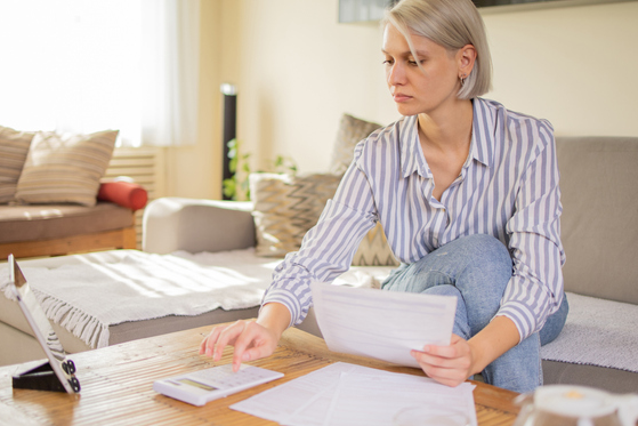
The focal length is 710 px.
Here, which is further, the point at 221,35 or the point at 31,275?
the point at 221,35

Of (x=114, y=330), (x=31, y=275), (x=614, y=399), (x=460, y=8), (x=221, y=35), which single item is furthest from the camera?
(x=221, y=35)

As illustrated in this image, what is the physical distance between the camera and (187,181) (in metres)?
4.45

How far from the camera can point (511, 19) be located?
2.74m

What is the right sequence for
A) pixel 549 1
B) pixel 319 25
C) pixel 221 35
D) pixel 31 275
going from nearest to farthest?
pixel 31 275 → pixel 549 1 → pixel 319 25 → pixel 221 35

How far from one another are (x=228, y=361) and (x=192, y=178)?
3.43 m

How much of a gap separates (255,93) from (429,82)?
295 centimetres

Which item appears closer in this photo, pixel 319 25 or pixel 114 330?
pixel 114 330

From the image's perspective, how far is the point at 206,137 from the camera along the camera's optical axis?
14.7 feet

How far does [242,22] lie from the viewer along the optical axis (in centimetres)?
423

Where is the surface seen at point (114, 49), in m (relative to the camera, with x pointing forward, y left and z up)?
(3.95, 1.13, 0.90)

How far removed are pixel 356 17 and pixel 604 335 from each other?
206cm

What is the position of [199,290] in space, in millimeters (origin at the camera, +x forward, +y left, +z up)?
(1979, 334, -216)

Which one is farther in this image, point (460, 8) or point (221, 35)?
point (221, 35)

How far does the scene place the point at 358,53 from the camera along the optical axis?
3.48 m

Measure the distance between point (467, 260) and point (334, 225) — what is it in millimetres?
278

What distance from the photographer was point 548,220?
1.26 metres

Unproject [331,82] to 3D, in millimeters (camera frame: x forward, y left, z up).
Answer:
(3643, -64, 664)

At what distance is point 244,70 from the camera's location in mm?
4245

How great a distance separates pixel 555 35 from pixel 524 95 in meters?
0.24

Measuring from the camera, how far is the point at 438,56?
52.1 inches

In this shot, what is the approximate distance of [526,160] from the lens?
4.40 ft

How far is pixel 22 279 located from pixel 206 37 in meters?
3.57
